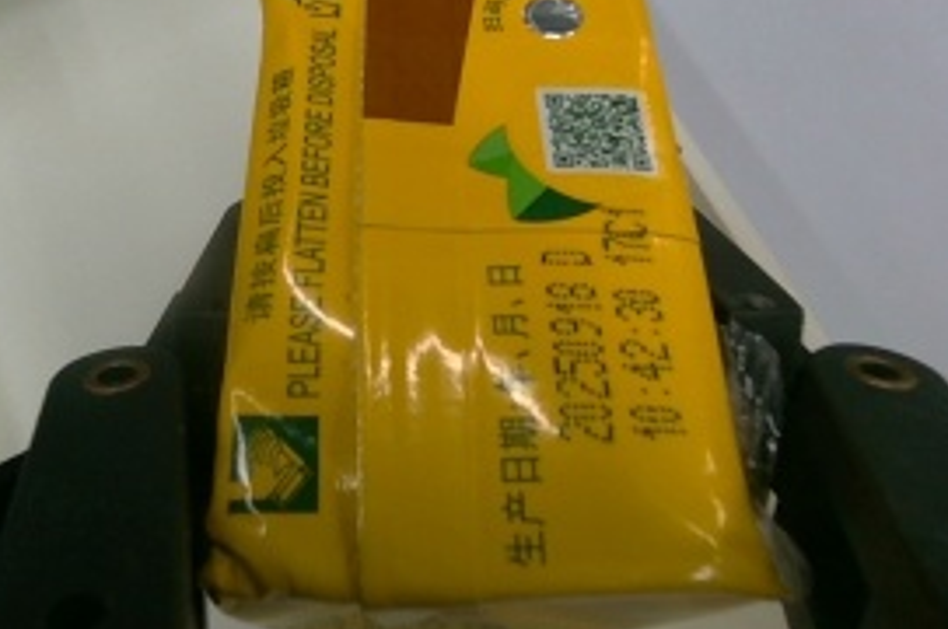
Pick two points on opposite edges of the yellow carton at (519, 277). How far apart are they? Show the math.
Actual size ~ 4.6 cm
Edge pixels: (237, 282), (702, 274)
Apparent size = sqrt((702 - 237)**2 + (282 - 274)**2) = 465 px
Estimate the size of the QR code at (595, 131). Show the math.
Actual size ~ 1.1 cm
Edge pixels: (543, 131), (648, 131)
Apparent size = 648 - 543 = 105 px
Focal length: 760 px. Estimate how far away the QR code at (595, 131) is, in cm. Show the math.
Distance = focal length * actual size / apparent size = 760 * 1.1 / 105 = 8.0 cm
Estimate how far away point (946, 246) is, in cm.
22.5
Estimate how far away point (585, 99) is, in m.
0.08
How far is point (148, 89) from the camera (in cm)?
26.7
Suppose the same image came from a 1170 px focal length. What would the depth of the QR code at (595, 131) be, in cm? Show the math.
Distance = focal length * actual size / apparent size = 1170 * 1.1 / 105 = 12.3 cm
